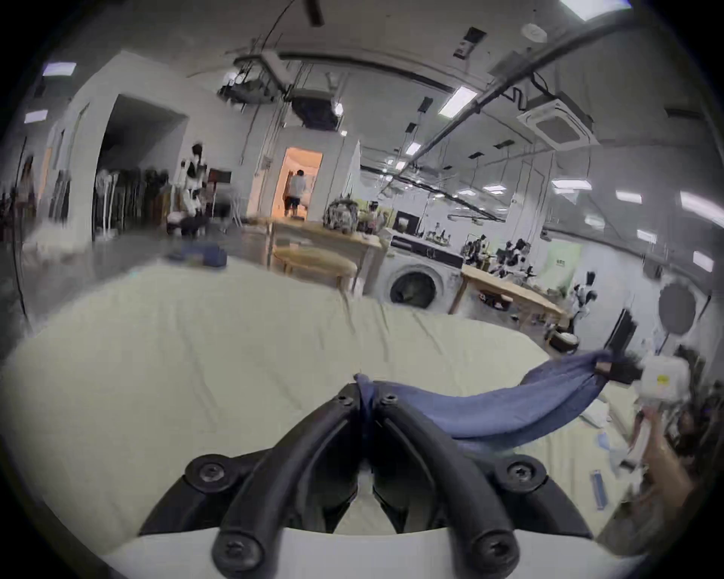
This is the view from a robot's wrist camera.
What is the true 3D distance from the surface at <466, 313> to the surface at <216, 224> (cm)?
around 537.9 cm
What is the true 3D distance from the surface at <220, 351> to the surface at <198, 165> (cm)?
around 360.3 cm
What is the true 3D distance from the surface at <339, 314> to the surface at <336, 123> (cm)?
around 621.9 cm
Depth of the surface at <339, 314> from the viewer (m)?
around 0.732 m
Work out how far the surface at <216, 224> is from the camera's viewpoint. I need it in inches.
around 157.1 in
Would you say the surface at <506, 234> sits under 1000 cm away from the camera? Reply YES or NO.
YES
